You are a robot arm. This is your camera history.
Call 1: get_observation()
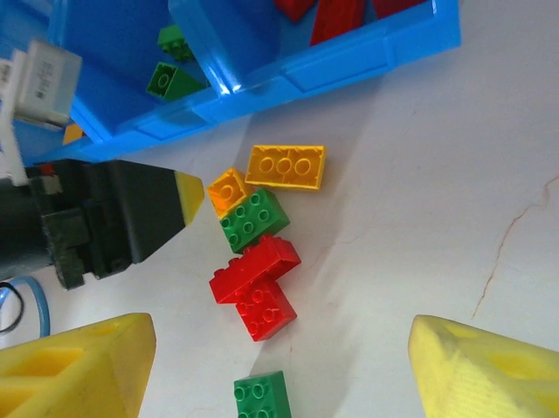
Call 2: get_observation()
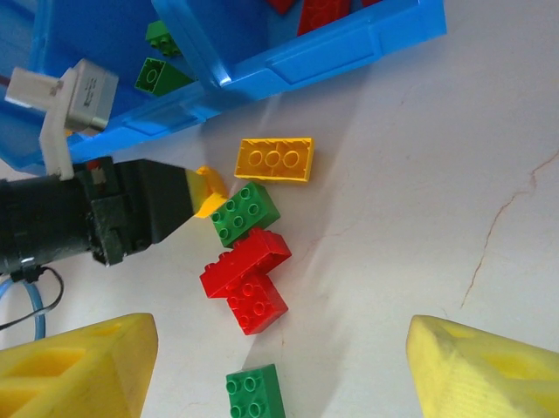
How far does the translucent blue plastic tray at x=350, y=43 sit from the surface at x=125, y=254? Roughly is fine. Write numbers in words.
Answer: twenty centimetres
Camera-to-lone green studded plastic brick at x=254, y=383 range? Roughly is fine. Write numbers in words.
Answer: twenty-three centimetres
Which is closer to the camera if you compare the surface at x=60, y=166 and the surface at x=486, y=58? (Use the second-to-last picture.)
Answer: the surface at x=60, y=166
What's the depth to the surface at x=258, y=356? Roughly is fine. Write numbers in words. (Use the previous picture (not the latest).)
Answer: twenty-six centimetres
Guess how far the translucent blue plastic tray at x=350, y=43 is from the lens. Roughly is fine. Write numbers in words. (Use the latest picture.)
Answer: twenty-two centimetres
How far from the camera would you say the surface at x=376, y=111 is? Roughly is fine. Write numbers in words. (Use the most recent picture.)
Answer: twenty-five centimetres
